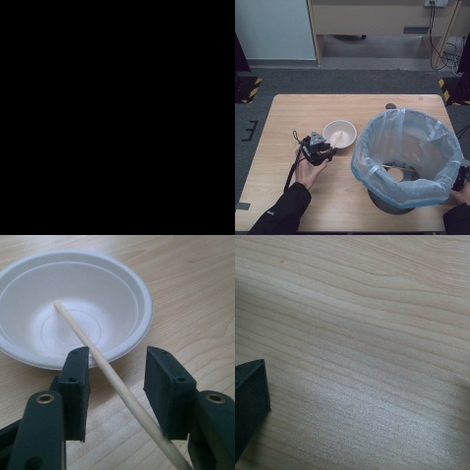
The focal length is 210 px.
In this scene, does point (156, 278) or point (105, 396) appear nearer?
point (105, 396)

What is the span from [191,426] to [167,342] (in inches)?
5.64

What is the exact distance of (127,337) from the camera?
0.156 meters

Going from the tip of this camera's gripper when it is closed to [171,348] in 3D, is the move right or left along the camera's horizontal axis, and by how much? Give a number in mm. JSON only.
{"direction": "right", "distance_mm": 53}

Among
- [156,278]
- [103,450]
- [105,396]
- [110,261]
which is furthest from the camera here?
[156,278]

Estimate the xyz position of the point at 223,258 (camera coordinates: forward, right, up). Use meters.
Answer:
(0.324, 0.153, 0.137)

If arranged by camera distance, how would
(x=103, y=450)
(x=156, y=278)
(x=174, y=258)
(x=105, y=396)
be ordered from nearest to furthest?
(x=103, y=450), (x=105, y=396), (x=156, y=278), (x=174, y=258)

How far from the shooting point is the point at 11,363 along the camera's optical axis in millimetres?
176

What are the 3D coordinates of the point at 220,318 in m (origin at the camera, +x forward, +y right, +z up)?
(0.248, 0.114, 0.038)

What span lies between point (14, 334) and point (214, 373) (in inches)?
7.12

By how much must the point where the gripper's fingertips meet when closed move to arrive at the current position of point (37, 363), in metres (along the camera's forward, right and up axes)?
(0.018, -0.049, 0.000)

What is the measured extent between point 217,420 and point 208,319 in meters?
0.202

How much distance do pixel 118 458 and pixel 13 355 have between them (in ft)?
0.332

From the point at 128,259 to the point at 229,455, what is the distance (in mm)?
282

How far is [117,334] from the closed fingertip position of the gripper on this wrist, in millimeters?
83

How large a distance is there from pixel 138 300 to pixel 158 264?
0.452ft

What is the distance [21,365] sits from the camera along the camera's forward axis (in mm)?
177

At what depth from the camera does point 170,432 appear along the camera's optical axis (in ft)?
0.276

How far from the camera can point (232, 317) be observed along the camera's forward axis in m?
0.252

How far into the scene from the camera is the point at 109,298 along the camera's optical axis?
0.206 metres

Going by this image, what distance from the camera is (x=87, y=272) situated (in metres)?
0.207

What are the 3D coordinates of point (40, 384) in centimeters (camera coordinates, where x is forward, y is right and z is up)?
(17.1, -6.4, -2.6)

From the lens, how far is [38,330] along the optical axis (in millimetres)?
191

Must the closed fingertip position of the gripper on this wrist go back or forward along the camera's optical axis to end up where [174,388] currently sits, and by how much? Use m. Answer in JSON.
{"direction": "back", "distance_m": 0.035}

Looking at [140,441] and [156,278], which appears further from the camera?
[156,278]

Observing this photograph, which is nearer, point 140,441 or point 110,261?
point 140,441

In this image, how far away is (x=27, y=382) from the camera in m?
0.169
